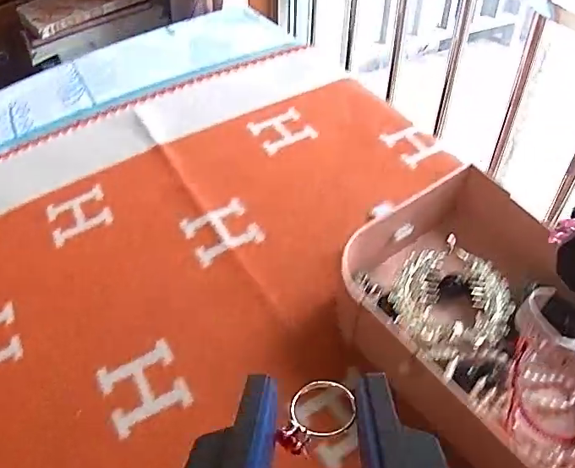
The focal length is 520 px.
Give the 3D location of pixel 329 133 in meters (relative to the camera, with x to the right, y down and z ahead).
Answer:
(0.034, -0.083, 0.422)

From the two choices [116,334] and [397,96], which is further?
[397,96]

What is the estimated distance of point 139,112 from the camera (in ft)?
1.457

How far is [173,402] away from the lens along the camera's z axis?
10.65 inches

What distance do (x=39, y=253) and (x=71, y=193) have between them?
0.059 m

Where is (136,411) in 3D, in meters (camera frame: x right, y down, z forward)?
(-0.084, 0.097, 0.265)

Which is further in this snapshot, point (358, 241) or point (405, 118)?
point (405, 118)

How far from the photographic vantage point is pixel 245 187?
0.379m

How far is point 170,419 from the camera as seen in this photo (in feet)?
0.865

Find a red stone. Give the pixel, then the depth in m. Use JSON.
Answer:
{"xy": [322, 412], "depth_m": 0.267}

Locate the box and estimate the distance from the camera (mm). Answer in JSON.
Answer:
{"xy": [399, 231], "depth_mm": 312}

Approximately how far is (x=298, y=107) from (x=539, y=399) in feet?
1.009

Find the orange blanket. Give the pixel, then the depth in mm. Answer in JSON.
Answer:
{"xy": [61, 307], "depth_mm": 310}

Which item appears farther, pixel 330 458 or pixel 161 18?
pixel 161 18

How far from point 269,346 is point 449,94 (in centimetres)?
59.3

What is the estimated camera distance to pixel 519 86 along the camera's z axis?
62.3 centimetres

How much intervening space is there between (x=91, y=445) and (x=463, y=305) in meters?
0.230

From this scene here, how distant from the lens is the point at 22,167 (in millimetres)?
400

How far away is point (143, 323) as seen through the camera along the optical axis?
0.304 m

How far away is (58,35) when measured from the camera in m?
0.826
